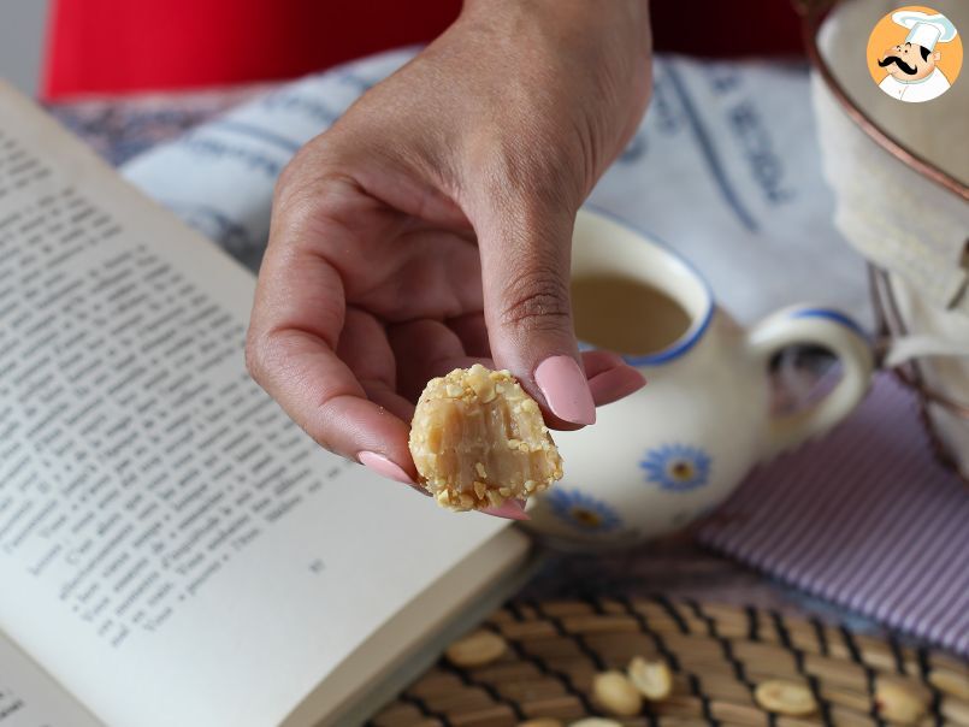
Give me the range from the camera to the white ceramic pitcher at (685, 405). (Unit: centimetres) Its depth is about 56.8 cm.
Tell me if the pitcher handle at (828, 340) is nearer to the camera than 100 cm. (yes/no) Yes
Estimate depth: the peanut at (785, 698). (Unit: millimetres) Roughly 560 mm.
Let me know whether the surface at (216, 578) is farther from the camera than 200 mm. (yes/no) Yes
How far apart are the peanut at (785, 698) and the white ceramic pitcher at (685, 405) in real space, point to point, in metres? roughly 0.092 m
